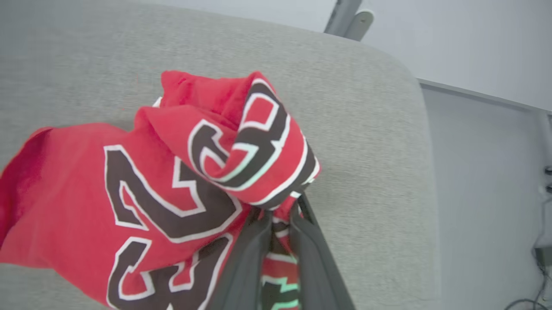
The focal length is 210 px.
- Does the spot at <425, 36> sit beyond the 16 inches mark from the camera? Return a boolean.
- true
- What is the Euclidean distance between the spot at <46, 286> and the spot at <264, 15>? Round it.
- around 19 inches
- how far away is the spot at <392, 45> from the camera in this shot
Round it.
- around 22 inches
